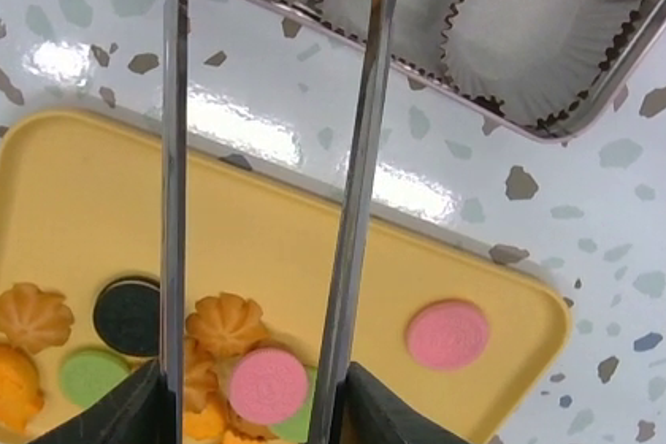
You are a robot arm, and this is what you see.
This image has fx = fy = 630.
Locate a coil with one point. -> I don't see the coil anywhere in the frame.
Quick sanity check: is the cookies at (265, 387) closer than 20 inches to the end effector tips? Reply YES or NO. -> YES.
